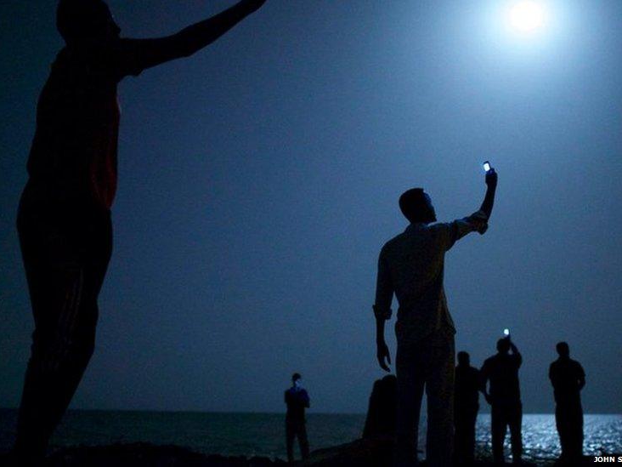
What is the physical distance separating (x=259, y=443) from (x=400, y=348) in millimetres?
55078

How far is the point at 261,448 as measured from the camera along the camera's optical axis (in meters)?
46.5

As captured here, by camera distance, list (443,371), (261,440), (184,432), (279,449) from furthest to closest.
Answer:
1. (184,432)
2. (261,440)
3. (279,449)
4. (443,371)

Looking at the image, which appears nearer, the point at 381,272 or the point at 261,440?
the point at 381,272

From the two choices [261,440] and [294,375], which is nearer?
[294,375]

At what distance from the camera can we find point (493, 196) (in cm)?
390

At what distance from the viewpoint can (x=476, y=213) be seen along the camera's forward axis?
3.87 meters

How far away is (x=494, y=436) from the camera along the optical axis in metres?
10.4

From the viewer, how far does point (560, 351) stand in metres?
10.4

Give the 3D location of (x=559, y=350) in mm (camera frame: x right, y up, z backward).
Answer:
(4791, -2245, -10399)

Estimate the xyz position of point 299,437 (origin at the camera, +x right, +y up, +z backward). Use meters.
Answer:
(-0.31, -5.82, -15.84)

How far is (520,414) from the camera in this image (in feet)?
33.6

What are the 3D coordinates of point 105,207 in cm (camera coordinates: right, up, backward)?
(-64, 8, -179)

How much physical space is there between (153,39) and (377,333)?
2.86 m

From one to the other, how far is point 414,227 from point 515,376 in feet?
26.5

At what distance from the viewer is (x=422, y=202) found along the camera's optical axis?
4.05 m

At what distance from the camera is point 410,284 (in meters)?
3.75

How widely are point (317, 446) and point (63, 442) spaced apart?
22.4m

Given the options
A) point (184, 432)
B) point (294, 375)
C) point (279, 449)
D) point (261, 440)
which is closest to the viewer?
point (294, 375)

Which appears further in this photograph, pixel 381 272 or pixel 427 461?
pixel 381 272

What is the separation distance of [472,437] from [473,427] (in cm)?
27

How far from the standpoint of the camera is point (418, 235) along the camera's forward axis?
3803mm

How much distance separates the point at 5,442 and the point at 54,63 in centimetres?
5373
